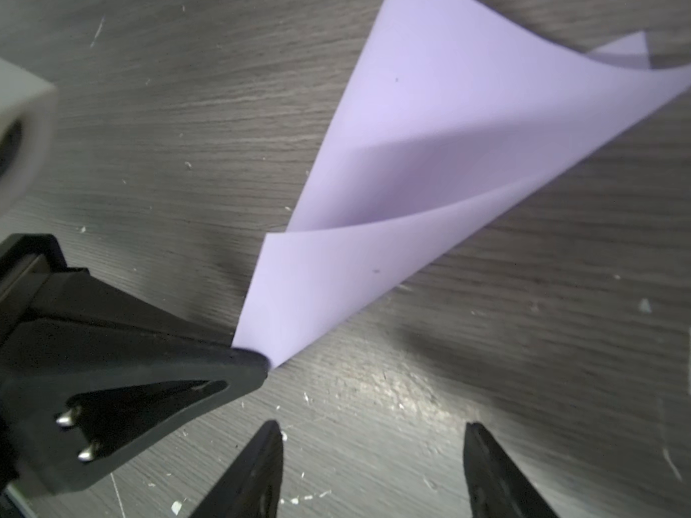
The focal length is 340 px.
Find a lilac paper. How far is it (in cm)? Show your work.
Pixel: (475, 108)
Endpoints: (371, 33), (495, 217)
Apparent size = sqrt((495 - 371)^2 + (217 - 33)^2) = 222 px
Real size ≈ 7.3 cm
Depth = focal length * real size / apparent size = 340 * 7.3 / 222 = 11.2 cm
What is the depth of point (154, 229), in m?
0.188
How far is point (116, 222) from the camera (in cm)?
20.6
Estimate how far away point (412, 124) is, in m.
0.112
